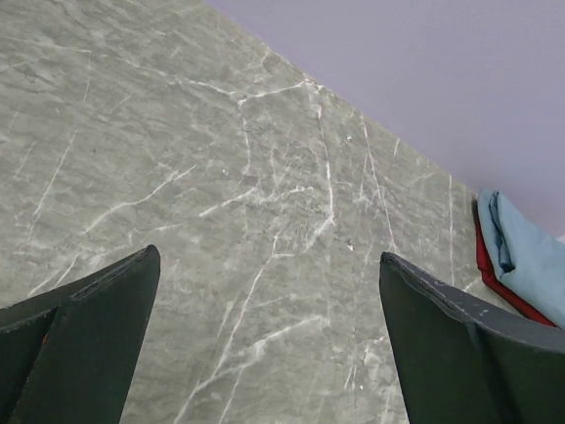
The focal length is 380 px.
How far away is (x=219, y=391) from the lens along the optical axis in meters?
0.292

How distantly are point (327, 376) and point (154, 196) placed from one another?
9.04 inches

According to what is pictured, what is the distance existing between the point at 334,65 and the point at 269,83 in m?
0.131

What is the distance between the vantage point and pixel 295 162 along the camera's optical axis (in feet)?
1.578

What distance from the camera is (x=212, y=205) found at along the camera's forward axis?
14.69 inches

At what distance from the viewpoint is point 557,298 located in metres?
0.627

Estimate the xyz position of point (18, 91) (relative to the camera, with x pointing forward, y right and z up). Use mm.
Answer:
(311, -217, 99)

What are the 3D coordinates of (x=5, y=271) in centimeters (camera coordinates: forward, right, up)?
(24.8, -18.1, -3.9)

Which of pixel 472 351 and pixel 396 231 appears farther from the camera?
pixel 396 231

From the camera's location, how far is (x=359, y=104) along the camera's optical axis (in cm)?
64.8

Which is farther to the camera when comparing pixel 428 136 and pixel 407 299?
pixel 428 136

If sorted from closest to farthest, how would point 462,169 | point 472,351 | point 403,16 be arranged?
point 472,351
point 403,16
point 462,169

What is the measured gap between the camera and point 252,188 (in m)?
0.416

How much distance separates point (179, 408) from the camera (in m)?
0.269

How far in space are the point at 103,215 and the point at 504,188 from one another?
757 millimetres

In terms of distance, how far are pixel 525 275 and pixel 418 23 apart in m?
0.415

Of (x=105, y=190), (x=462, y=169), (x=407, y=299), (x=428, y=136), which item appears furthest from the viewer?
(x=462, y=169)

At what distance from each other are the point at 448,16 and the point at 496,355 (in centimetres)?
57.5

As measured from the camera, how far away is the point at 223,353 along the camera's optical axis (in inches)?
12.14

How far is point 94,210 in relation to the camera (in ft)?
0.988

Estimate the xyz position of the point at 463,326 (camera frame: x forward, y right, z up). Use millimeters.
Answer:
(79, 38, -24)

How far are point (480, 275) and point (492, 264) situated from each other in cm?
2.8

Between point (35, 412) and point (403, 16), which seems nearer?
point (35, 412)
